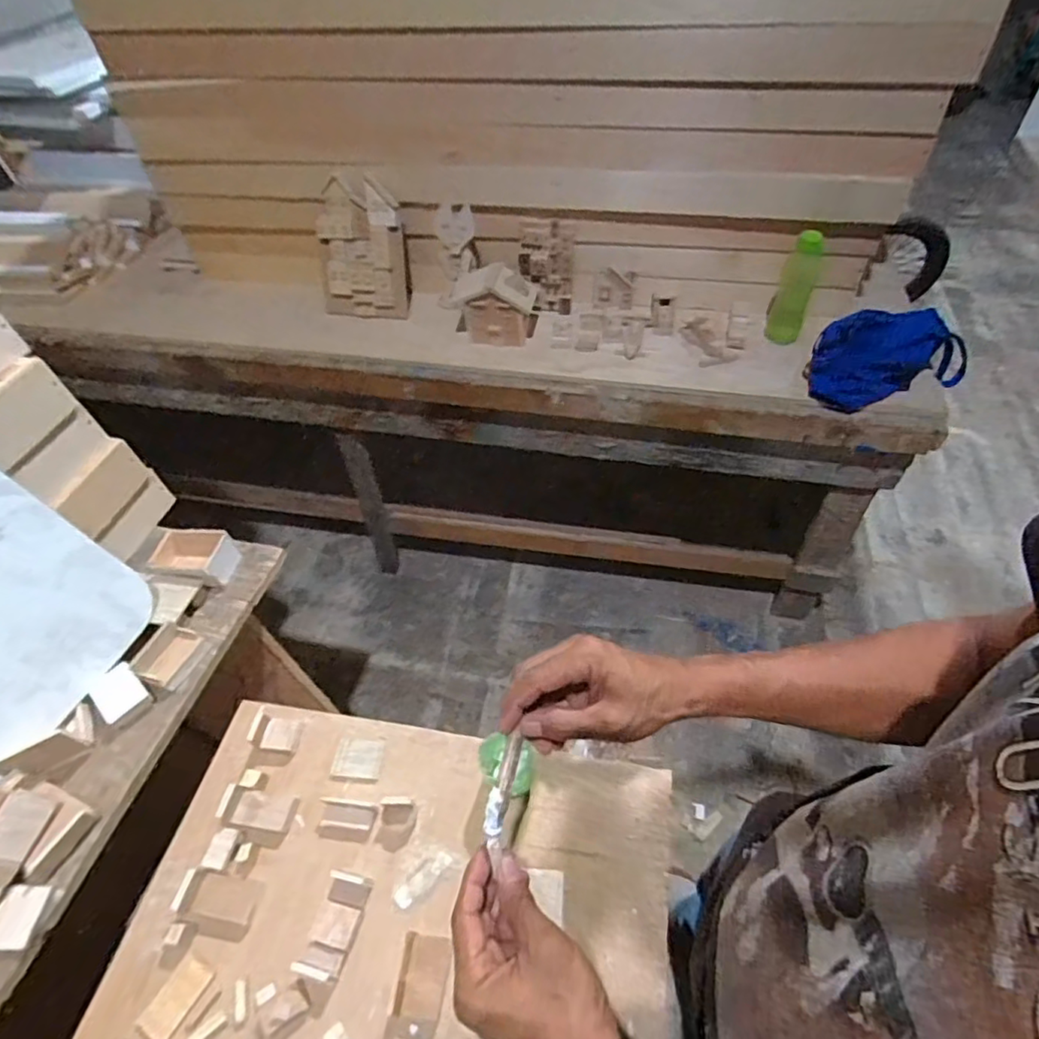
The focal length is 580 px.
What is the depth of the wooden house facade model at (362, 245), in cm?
129.1
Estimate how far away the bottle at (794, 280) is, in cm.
118.7
